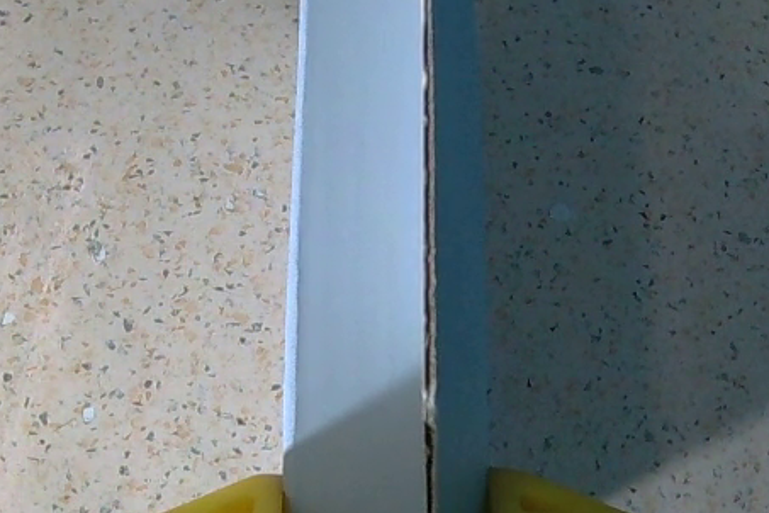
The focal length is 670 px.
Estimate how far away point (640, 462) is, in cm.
22.1
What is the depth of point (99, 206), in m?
0.227
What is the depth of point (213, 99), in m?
0.243
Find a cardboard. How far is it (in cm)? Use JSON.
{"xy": [386, 313], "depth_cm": 8.3}
